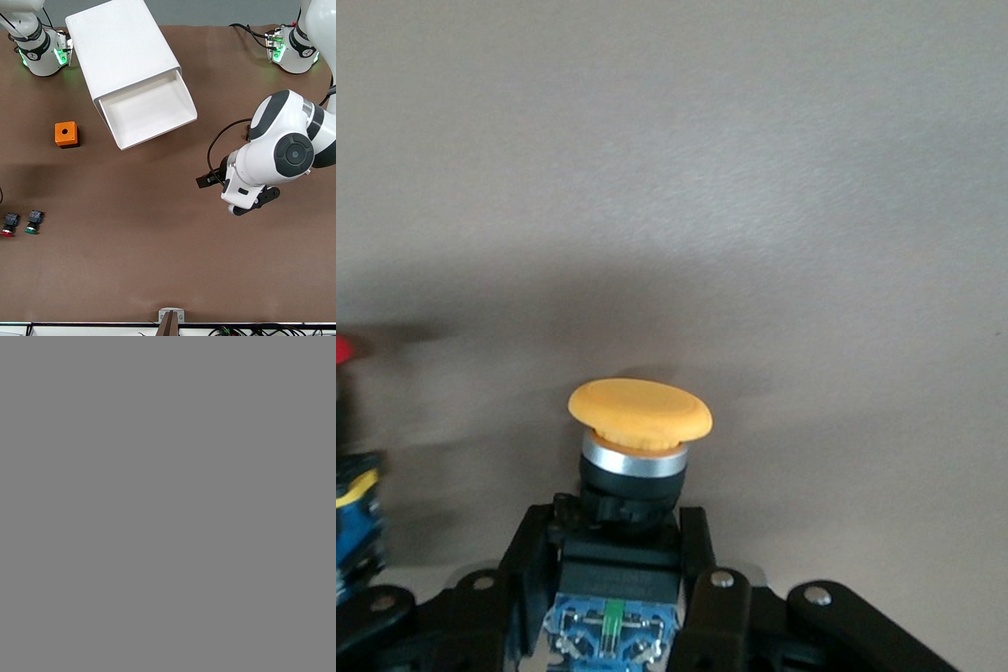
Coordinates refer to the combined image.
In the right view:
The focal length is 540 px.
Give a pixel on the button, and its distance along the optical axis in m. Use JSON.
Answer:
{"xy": [637, 413], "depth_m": 0.138}

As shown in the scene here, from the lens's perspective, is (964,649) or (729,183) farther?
(964,649)

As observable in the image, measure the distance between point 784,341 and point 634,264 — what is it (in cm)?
5.2

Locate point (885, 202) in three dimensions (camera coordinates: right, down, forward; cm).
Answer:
(6.5, -4.1, 16.8)

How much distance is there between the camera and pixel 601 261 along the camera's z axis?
163 mm

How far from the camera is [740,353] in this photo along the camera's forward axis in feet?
0.558

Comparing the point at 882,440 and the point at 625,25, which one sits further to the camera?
the point at 882,440

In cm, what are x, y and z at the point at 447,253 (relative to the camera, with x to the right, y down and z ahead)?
(-6.7, -2.5, 15.8)

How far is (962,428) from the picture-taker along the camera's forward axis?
0.591 ft

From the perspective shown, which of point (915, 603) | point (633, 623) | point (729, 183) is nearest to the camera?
point (633, 623)

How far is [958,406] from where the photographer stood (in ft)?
0.587

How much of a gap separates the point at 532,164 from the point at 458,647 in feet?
0.406

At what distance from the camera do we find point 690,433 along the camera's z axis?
141 millimetres

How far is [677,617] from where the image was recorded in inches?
5.72

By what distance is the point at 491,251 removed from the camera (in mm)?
159

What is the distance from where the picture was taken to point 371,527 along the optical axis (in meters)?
0.161

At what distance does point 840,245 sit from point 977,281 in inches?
1.83

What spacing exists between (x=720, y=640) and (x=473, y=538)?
0.356ft
